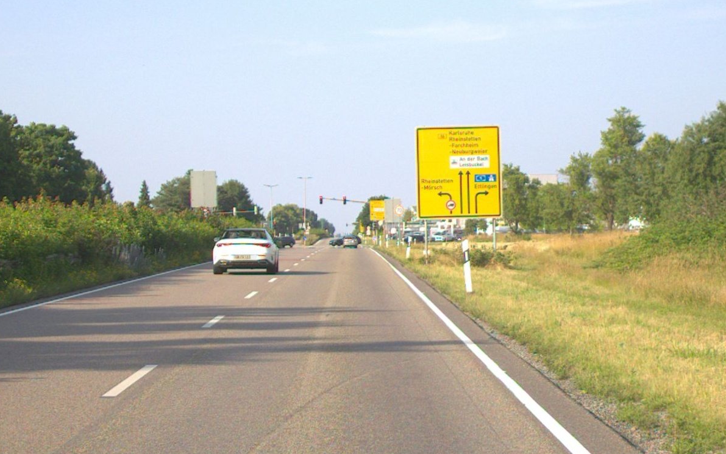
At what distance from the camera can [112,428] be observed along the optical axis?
15.1m

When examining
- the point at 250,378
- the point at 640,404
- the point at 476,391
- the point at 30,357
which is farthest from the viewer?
the point at 30,357

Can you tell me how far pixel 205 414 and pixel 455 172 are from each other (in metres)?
57.7

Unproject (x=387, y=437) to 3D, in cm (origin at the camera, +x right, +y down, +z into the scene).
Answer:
(17, 146, 1459)

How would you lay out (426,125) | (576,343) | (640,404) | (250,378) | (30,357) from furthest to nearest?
(426,125) > (576,343) > (30,357) > (250,378) > (640,404)

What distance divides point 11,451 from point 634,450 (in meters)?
4.15

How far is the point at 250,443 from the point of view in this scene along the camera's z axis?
1431 centimetres

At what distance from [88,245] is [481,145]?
26.1 metres

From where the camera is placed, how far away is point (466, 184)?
7387cm

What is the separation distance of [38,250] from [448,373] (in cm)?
2341

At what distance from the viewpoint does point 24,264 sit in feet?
133

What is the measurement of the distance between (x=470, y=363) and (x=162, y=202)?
50639 millimetres

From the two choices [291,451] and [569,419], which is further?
[569,419]

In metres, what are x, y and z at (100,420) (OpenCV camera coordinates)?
(-1.98, 1.45, 15.73)

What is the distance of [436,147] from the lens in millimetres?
73909

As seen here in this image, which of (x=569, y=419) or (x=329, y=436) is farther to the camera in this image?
(x=569, y=419)

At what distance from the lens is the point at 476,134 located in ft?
242

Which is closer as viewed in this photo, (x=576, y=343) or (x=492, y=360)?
(x=492, y=360)

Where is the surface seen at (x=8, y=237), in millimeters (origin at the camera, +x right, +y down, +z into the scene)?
(-6775, 210, 40005)

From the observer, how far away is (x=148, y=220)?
63.8 m

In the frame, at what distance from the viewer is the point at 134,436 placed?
48.2ft

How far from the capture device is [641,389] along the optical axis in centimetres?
1876

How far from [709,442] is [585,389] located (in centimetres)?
575
